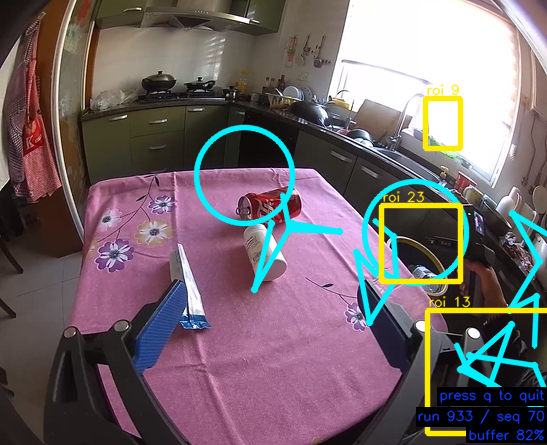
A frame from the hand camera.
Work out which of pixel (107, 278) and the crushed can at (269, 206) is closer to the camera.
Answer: Pixel (107, 278).
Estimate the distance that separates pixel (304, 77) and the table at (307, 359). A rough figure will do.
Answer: ~1951 millimetres.
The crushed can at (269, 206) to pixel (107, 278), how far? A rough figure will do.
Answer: ~286 millimetres.
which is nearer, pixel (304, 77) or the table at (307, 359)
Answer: The table at (307, 359).
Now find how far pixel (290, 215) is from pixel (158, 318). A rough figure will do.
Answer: ~330 millimetres.
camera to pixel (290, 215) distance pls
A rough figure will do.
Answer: ~390 millimetres.
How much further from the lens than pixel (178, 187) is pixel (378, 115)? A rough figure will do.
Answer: ~696 millimetres.
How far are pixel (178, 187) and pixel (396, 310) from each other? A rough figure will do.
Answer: ~459 millimetres.
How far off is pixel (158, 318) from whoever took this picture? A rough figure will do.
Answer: ~76 millimetres.
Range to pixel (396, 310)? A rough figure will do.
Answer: ~76 millimetres.
